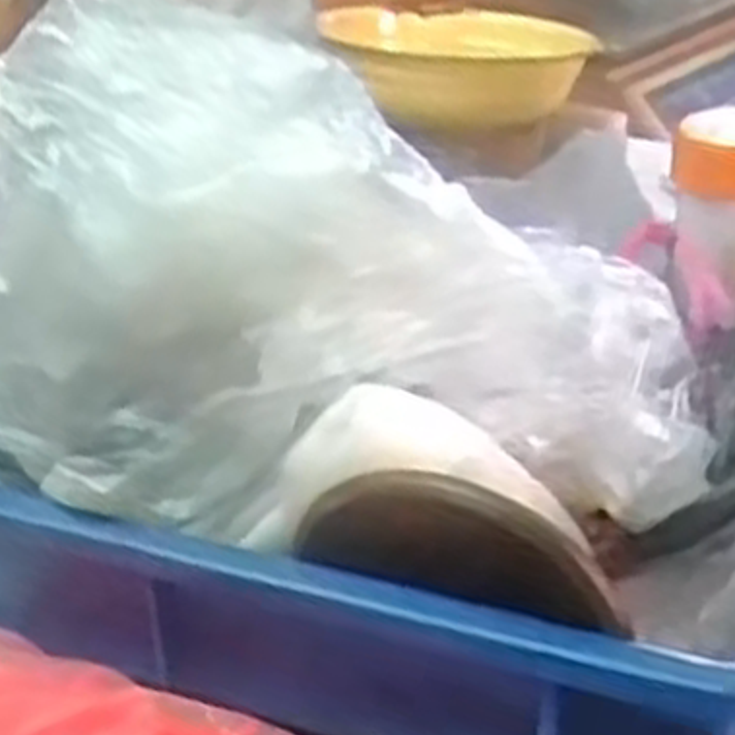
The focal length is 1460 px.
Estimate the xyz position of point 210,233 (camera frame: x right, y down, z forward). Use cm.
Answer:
(-5.0, -4.2, 46.6)

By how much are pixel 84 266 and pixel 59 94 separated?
0.189ft

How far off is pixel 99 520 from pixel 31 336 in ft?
0.223

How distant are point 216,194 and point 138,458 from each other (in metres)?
0.109

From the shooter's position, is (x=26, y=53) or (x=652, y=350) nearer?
(x=26, y=53)

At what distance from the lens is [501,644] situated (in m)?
0.441

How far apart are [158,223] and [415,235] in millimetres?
89

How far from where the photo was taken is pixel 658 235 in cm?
67.5

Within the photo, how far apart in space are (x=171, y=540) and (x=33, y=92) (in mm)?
156

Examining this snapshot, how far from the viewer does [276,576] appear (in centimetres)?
47.6

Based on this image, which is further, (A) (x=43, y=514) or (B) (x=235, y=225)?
(A) (x=43, y=514)

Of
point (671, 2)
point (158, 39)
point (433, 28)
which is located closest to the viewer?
point (158, 39)

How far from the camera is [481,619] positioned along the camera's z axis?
1.468ft

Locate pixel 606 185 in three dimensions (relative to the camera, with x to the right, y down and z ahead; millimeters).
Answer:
(124, -94, 781)

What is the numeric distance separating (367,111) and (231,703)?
0.214 meters

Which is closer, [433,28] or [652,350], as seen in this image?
[652,350]

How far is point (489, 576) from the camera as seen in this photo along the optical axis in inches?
17.42

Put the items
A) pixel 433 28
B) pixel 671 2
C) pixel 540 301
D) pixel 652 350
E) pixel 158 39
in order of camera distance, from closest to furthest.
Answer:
1. pixel 540 301
2. pixel 158 39
3. pixel 652 350
4. pixel 433 28
5. pixel 671 2

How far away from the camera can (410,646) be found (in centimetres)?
45.6

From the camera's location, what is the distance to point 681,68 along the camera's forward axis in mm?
1154

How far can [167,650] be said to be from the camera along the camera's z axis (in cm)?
51.8

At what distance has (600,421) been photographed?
0.513 metres

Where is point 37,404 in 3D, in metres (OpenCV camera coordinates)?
(-0.119, 0.013, 0.524)
